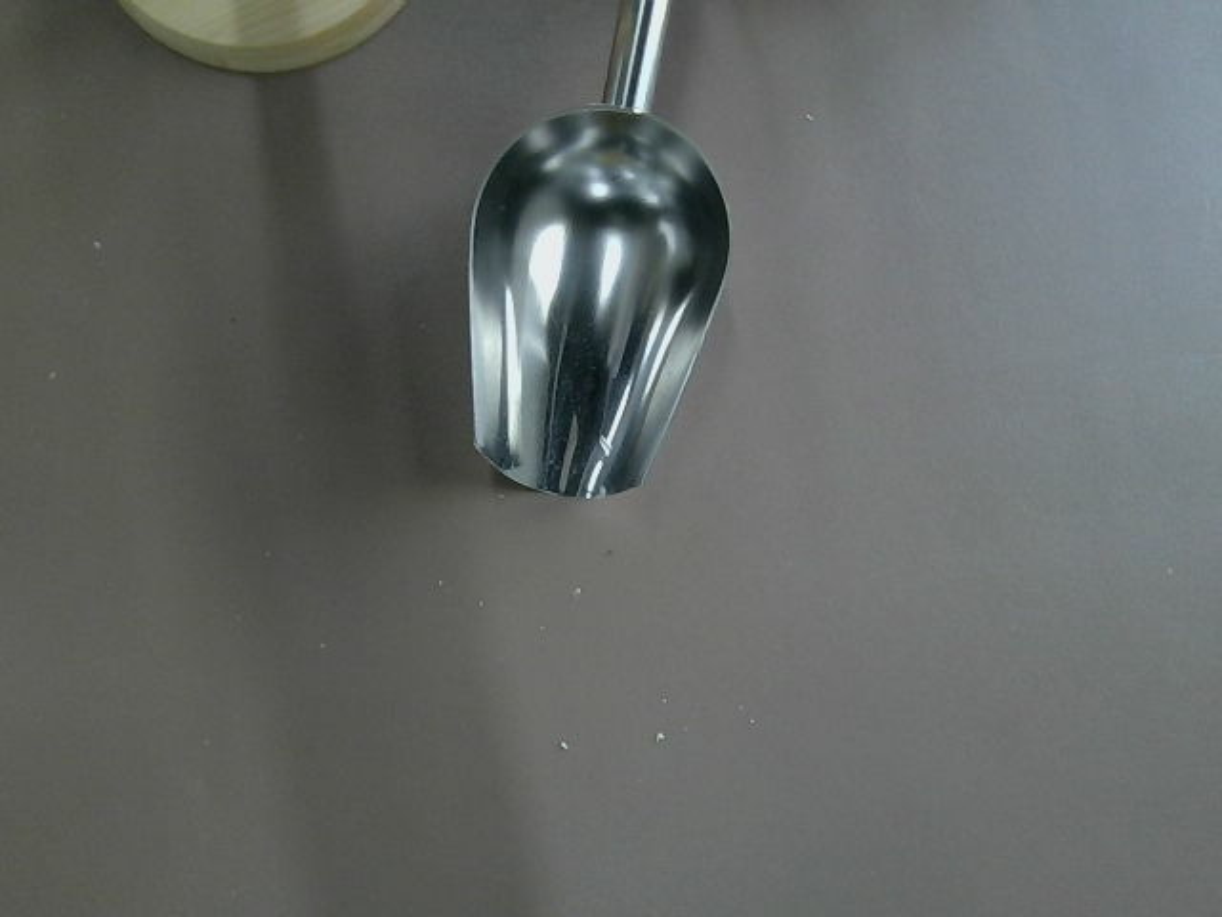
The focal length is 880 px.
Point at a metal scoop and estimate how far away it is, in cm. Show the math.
Pixel: (600, 230)
Edge pixels: (472, 248), (728, 248)
Span in pixels = 728 − 472 = 256 px
True span ≈ 9.5 cm
Distance = focal length × true span ÷ span in pixels = 880 × 9.5 ÷ 256 = 32.7 cm
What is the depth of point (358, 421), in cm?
36.5
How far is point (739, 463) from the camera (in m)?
0.365
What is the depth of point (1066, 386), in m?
0.366
